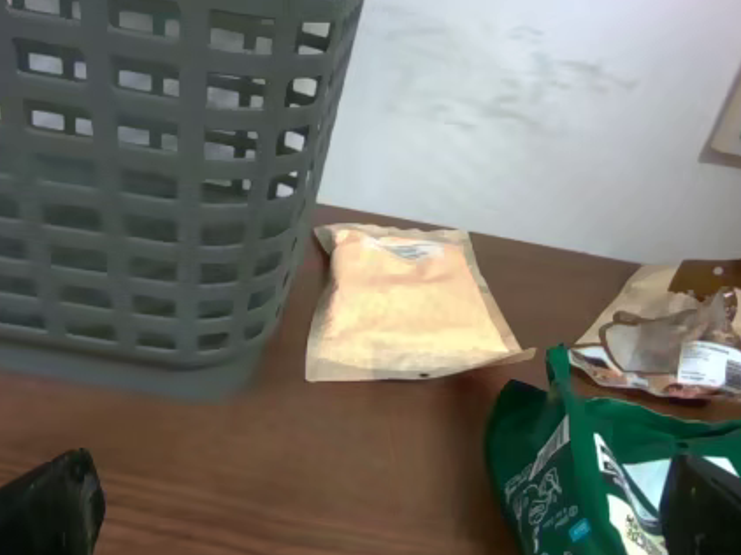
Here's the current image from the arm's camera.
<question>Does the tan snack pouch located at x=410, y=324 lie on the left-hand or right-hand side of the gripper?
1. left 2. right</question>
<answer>2.</answer>
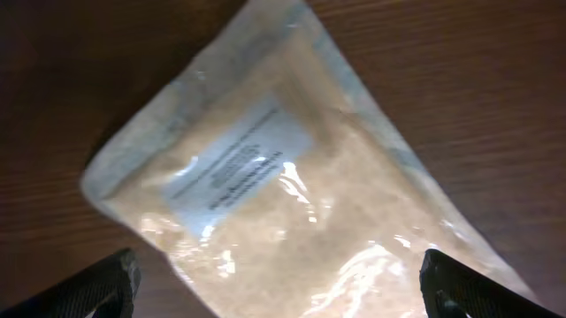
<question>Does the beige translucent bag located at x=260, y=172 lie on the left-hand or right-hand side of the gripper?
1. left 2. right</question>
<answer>1.</answer>
